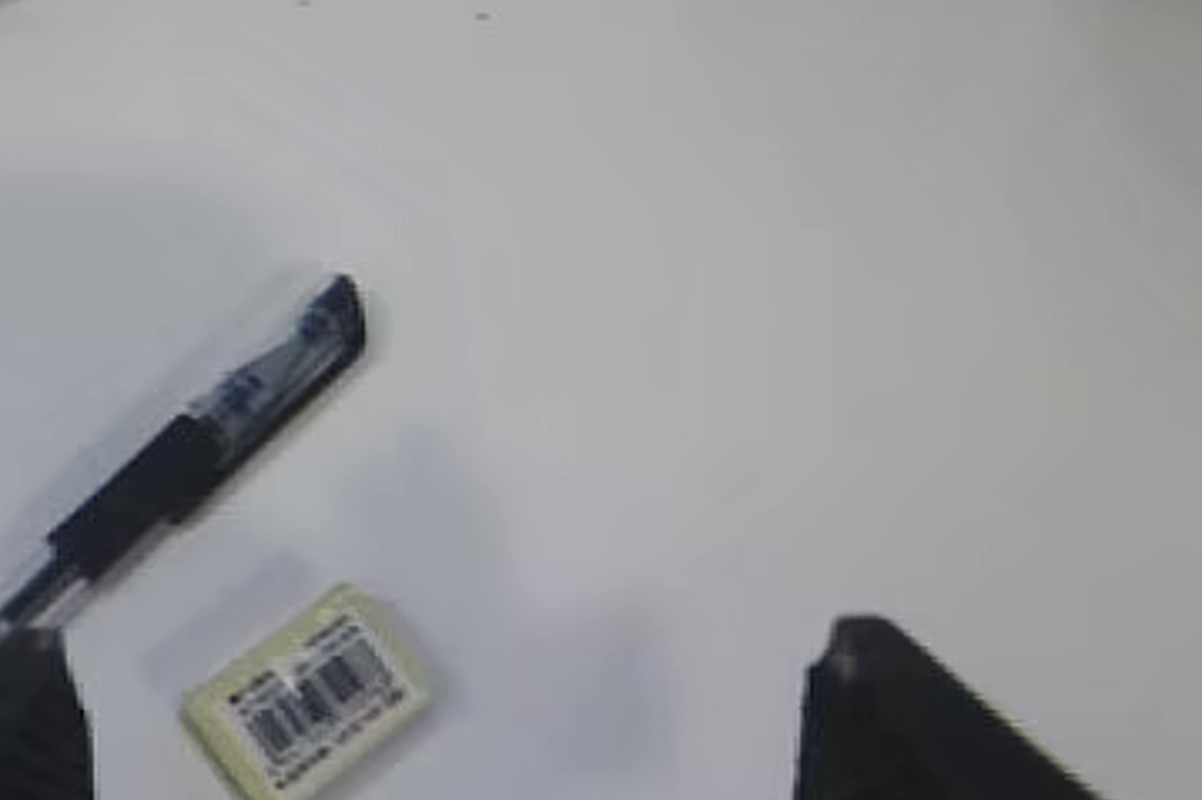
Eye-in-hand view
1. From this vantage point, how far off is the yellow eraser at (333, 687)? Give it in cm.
24.5 cm
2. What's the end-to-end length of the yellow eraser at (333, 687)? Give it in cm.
3.2 cm
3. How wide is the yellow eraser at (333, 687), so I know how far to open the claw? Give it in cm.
2.2 cm
